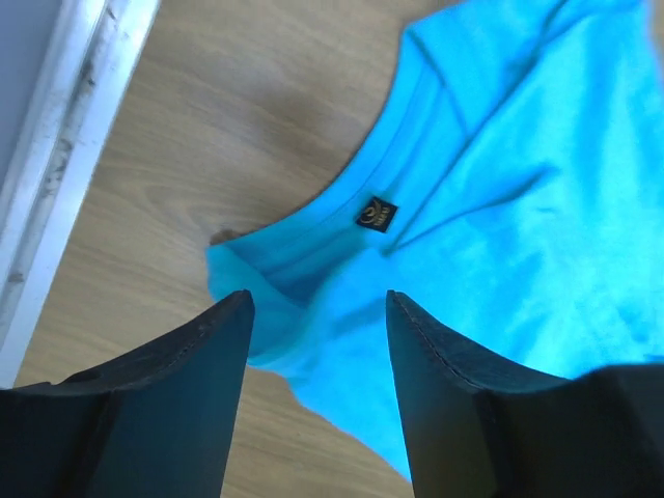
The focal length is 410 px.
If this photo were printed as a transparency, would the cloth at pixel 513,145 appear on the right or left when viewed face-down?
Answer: left
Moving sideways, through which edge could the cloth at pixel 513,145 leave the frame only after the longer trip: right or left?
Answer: left
